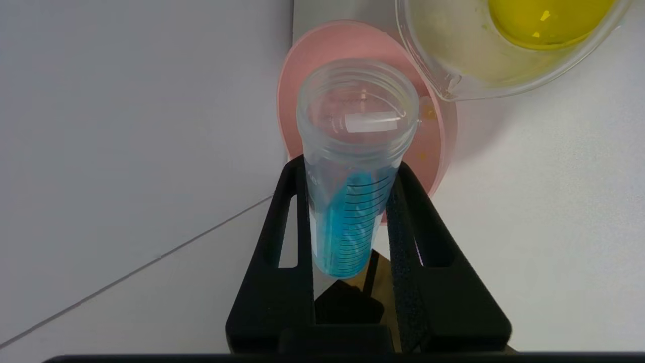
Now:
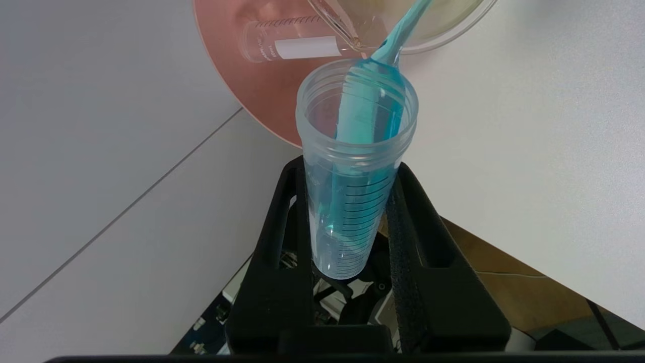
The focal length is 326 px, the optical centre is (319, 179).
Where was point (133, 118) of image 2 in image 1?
[190, 172]
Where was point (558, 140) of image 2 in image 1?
[629, 241]
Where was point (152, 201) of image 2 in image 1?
[177, 262]
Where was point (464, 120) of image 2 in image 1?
[519, 214]
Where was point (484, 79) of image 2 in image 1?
[542, 172]
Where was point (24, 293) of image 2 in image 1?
[17, 332]
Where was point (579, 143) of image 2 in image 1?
out of view
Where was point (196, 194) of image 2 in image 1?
[220, 267]
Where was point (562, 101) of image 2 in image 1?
[630, 198]
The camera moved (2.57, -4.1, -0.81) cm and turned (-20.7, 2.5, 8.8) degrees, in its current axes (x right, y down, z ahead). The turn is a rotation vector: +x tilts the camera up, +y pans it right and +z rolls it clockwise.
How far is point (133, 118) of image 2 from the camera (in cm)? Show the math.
In image 1: (190, 172)
Lens distortion: small
Corrected for the turn = (190, 172) rotated by (20.7, -2.5, -8.8) degrees = (155, 71)
Parallax in y = 71 - 118 = -47 px
Pixels from centre = 71 - 179 = -108 px
Depth = (focal length * move down - pixels from centre * move ahead) / parallax = (326 * (-4.1) - (-108) * (-0.81)) / (-47) = (-1336.6 - 87.48) / (-47) = -1424.08 / (-47) = 30.3 cm
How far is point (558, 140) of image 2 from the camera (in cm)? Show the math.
In image 1: (629, 241)
Lens distortion: small
Corrected for the turn = (629, 241) rotated by (20.7, -2.5, -8.8) degrees = (606, 76)
Parallax in y = 76 - 140 = -64 px
Pixels from centre = 76 - 179 = -103 px
Depth = (focal length * move down - pixels from centre * move ahead) / parallax = (326 * (-4.1) - (-103) * (-0.81)) / (-64) = (-1336.6 - 83.43) / (-64) = -1420.03 / (-64) = 22.2 cm
